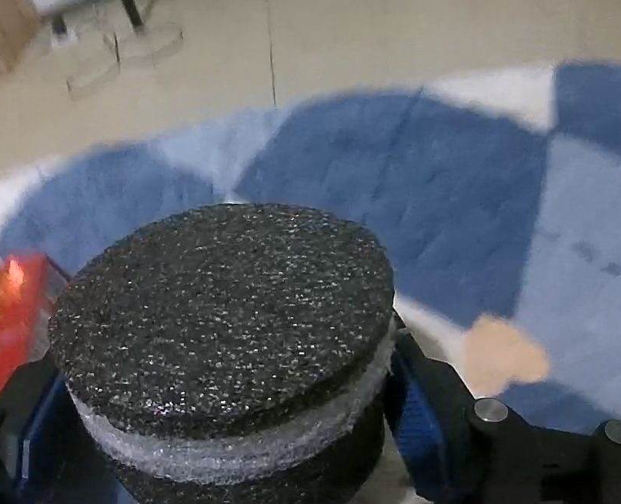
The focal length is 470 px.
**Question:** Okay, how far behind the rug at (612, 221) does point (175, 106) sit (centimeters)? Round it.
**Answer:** 105 centimetres.

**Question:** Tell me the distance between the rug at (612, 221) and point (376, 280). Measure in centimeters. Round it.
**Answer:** 15 centimetres.

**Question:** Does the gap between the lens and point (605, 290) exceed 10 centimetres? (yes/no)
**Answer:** Yes.

